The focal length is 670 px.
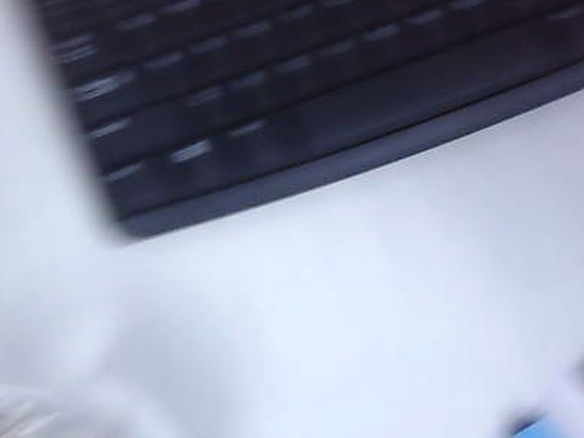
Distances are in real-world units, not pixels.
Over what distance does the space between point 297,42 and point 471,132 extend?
3.19 inches

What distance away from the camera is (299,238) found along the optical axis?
27.2cm

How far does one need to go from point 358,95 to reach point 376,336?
9.4 cm

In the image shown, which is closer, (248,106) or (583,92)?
(248,106)

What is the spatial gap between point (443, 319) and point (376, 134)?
77 millimetres

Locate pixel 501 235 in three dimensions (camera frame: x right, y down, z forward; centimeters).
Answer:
(8.4, 0.7, 27.3)

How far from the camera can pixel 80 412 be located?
25.3cm

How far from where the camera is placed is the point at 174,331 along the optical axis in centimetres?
26.1

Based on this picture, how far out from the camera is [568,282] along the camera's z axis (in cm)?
26.7

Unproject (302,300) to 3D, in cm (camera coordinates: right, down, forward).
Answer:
(0.4, 3.2, 26.5)

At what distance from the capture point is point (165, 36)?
26.6cm

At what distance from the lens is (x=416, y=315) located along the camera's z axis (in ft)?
0.865

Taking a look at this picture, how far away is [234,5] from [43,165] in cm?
10.2

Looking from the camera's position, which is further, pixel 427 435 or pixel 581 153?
pixel 581 153

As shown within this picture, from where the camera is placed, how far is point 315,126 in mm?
263

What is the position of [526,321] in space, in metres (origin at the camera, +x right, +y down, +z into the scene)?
(0.091, 0.040, 0.263)

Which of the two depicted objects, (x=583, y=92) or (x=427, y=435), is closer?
(x=427, y=435)

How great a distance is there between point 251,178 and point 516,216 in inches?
4.25

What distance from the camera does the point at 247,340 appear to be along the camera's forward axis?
0.261m

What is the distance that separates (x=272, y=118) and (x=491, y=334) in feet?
0.391

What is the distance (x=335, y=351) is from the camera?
26.0 centimetres
